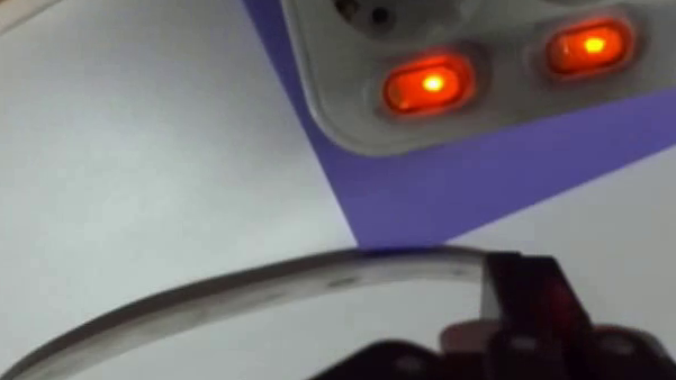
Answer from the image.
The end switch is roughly 1.4 centimetres across.
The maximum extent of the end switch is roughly 2.4 centimetres.
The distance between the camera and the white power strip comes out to 20.0 centimetres.
